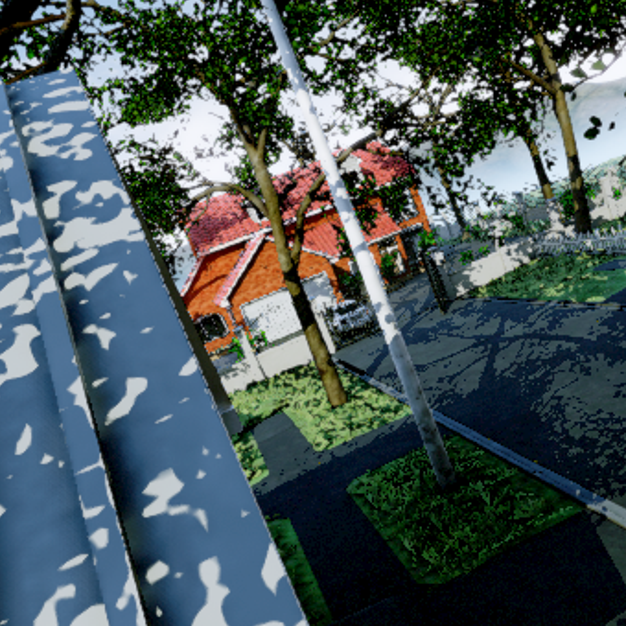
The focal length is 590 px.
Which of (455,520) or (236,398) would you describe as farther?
(236,398)

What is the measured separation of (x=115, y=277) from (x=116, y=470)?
99cm

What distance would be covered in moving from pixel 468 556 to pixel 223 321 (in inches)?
1238

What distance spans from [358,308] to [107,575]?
26.5 metres

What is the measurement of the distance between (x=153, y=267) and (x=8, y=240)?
793 mm

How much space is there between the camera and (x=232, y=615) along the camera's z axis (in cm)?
181

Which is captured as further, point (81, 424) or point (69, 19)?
point (69, 19)

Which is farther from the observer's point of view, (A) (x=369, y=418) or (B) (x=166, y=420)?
(A) (x=369, y=418)

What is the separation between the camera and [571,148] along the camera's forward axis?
26586 millimetres

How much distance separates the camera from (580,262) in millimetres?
23260

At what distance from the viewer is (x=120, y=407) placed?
2367mm

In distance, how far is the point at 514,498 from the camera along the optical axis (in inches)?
364

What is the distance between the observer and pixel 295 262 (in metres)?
17.4

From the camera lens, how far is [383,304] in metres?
9.70

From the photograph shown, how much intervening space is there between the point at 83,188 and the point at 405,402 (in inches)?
531

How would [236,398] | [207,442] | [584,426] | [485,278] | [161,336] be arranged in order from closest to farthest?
[207,442] → [161,336] → [584,426] → [236,398] → [485,278]

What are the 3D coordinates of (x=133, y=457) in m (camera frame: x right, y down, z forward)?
(-0.64, 0.53, 2.22)

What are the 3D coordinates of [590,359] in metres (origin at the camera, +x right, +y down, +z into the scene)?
(6.72, 1.16, 13.54)

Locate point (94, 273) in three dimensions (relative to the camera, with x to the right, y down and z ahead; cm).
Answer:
(-99, -17, 287)

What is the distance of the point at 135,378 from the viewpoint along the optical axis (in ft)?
8.03

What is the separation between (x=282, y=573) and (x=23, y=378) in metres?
1.37

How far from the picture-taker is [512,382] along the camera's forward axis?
46.6 feet

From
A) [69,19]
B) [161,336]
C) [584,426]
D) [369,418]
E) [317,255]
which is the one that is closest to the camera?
[161,336]
